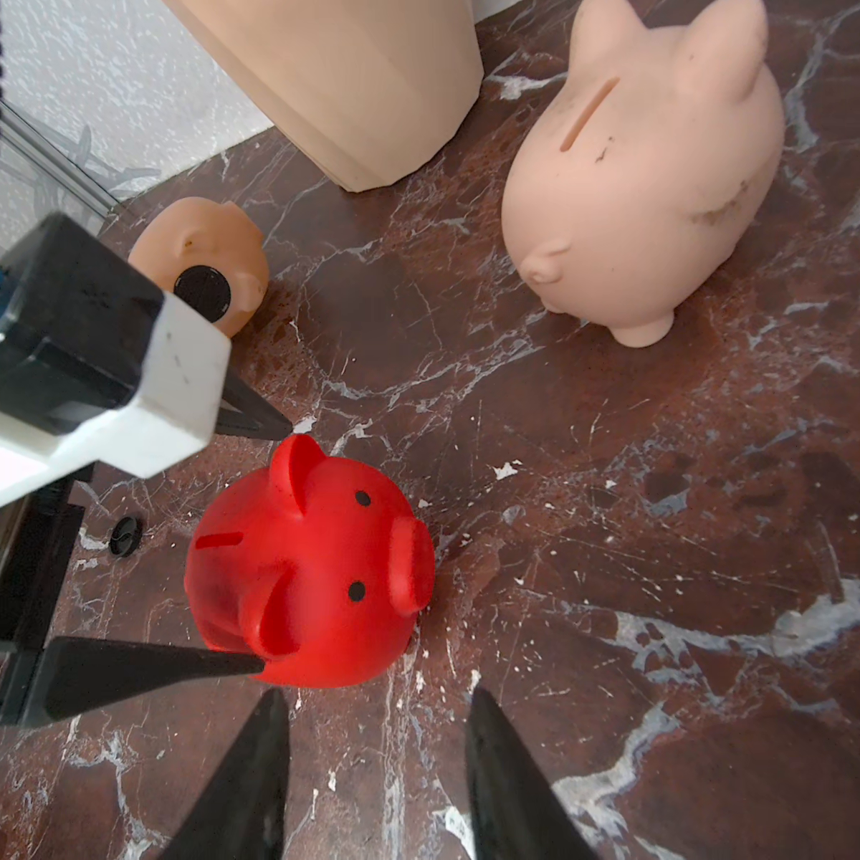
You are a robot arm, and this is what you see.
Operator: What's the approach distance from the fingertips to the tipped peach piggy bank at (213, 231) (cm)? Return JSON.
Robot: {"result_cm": 34.5}
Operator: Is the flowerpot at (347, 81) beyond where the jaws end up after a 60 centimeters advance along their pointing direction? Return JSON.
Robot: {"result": false}
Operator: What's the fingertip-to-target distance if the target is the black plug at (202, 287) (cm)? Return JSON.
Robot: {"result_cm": 36.2}
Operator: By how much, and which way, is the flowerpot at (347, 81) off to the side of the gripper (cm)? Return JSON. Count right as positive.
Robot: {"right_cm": -2.0}
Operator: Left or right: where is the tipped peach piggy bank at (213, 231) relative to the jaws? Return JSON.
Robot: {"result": "left"}
